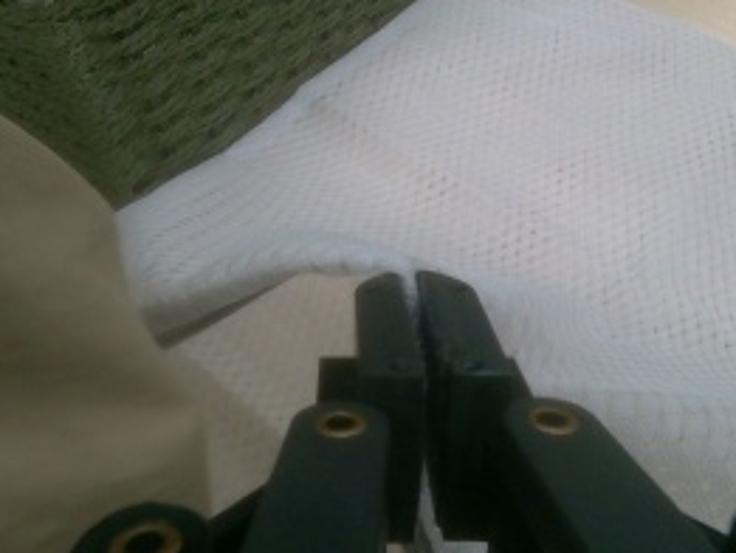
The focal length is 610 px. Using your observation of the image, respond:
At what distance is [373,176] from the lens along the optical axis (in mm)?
303

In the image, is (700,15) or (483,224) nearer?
(483,224)

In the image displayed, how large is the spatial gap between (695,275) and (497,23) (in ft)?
0.618

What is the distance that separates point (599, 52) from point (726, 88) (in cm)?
7.0

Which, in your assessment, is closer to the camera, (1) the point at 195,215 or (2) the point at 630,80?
(1) the point at 195,215

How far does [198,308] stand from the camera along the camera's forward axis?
259 millimetres

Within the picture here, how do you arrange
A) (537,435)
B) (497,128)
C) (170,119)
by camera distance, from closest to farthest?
(537,435) → (170,119) → (497,128)

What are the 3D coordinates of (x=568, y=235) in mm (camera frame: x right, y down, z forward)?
(91, -19, 282)

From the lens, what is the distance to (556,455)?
65mm

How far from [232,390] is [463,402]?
0.180 m

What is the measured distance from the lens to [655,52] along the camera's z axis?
0.352m

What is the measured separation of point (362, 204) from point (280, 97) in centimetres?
7.8

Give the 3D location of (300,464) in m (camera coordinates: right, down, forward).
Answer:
(-0.007, 0.020, 0.064)

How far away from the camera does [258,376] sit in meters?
0.245

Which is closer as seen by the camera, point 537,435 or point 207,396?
point 537,435

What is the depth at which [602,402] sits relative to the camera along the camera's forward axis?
0.728 ft

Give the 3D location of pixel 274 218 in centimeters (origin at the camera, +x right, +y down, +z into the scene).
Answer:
(-4.4, -2.7, 28.9)

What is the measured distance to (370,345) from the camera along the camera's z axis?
0.087 meters

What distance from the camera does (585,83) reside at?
336 mm

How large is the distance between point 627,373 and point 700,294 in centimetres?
6.1

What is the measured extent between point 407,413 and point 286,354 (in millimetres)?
174

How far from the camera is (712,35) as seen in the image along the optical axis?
363 mm

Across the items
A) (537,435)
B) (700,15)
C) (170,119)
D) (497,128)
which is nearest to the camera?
(537,435)
